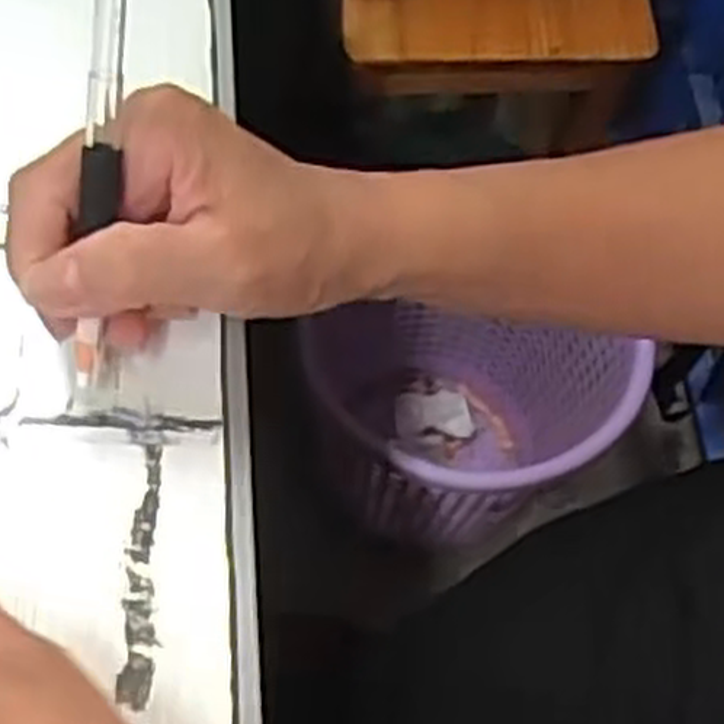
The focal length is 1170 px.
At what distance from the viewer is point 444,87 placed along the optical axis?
88.8 centimetres

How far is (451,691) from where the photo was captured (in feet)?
1.684

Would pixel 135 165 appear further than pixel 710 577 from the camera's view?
No

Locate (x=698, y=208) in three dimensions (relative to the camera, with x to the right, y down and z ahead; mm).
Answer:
(110, -50, 408)

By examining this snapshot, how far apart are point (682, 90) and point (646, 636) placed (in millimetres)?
771

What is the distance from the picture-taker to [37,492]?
1.150 feet

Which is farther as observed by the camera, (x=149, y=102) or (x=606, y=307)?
(x=606, y=307)

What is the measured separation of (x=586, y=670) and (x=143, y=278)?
0.935 feet

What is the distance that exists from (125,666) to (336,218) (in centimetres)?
14.7

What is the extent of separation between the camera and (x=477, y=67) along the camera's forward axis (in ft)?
2.863

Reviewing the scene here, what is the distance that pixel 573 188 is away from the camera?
406 mm

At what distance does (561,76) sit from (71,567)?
2.144 feet

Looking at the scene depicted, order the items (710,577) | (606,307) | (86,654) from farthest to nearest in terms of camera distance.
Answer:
(710,577) > (606,307) > (86,654)

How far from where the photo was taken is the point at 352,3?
857 mm

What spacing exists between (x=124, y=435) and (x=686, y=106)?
0.928m

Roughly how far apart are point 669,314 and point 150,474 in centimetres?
19.3

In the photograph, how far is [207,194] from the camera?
334mm

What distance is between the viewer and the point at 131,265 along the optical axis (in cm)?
31.5

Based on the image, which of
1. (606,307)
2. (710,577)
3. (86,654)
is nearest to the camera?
(86,654)

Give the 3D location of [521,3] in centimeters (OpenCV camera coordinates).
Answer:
(11.4, -26.1, 89.8)

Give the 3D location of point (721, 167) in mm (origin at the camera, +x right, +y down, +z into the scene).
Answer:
(119, -64, 417)

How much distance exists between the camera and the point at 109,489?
1.163 feet
